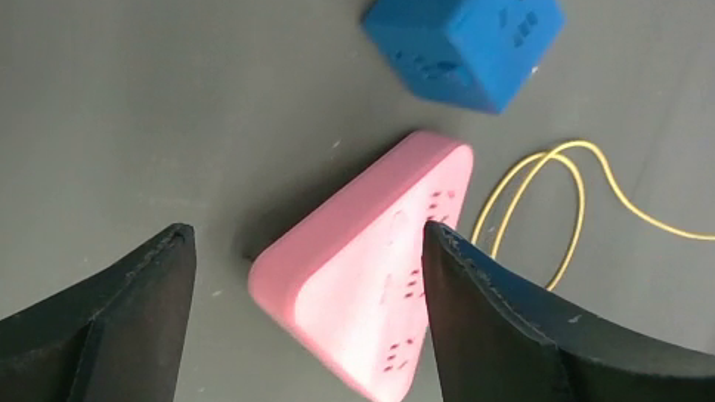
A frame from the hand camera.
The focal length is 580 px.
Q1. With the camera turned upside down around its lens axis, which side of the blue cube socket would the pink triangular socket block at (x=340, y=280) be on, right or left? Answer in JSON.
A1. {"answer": "right"}

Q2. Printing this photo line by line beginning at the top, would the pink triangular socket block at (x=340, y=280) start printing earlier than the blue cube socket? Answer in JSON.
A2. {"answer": "no"}

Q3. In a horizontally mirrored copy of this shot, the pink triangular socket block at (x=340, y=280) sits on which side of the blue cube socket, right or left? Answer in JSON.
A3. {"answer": "right"}

